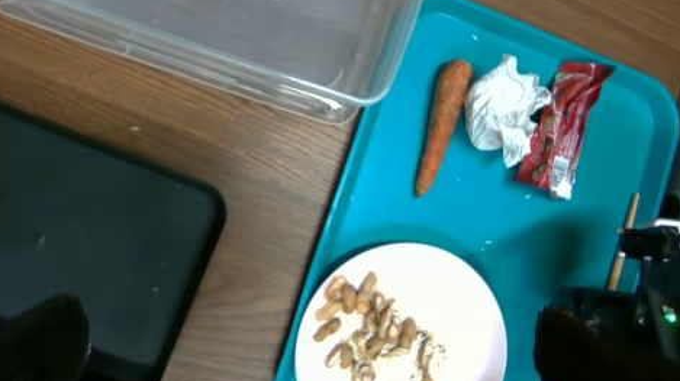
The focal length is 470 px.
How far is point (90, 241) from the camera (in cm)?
38.3
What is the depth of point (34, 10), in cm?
38.1
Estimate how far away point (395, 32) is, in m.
0.35
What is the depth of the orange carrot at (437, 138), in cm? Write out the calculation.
Physical span ≈ 12.2 cm
Endpoints: (423, 194), (459, 60)
Span in the image = √((459 - 423)² + (194 - 60)²) = 139 px
Distance from the camera = focal length × physical span / span in the image = 470 × 12.2 / 139 = 41.3 cm
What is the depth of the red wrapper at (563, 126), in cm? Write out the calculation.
Physical span ≈ 12.5 cm
Endpoints: (543, 189), (585, 62)
Span in the image = √((585 - 543)² + (189 - 62)²) = 134 px
Distance from the camera = focal length × physical span / span in the image = 470 × 12.5 / 134 = 43.8 cm
